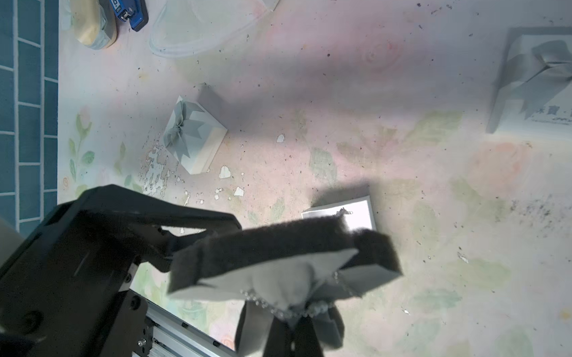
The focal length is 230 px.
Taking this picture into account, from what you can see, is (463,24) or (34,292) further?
(463,24)

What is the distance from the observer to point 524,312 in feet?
0.675

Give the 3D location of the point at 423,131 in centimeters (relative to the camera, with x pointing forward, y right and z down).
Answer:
(23.0, 14.0, -4.5)

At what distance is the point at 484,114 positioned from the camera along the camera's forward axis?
0.688ft

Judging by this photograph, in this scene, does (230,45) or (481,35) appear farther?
(230,45)

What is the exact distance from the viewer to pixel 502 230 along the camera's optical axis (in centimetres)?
20.9

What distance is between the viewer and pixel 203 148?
30.8 cm

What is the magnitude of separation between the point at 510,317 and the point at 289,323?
0.848ft

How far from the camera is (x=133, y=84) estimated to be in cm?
40.5

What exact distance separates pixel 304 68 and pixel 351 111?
78mm

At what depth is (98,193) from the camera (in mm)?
112

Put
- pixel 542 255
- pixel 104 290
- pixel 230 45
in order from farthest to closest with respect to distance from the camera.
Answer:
pixel 230 45 > pixel 542 255 > pixel 104 290

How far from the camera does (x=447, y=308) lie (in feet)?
0.756

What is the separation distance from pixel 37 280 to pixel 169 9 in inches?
15.89

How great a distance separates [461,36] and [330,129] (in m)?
0.144

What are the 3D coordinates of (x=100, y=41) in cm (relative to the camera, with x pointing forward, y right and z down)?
(39.2, -31.8, -22.0)

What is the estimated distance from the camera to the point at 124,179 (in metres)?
0.432

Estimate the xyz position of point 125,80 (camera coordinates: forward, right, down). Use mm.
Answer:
(413, -291, -166)

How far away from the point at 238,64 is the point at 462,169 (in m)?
0.290

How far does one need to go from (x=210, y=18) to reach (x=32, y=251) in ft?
1.108

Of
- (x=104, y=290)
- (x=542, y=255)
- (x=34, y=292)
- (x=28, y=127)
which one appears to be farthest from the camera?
(x=28, y=127)

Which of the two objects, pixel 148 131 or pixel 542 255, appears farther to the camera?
pixel 148 131

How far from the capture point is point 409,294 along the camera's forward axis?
9.60 inches
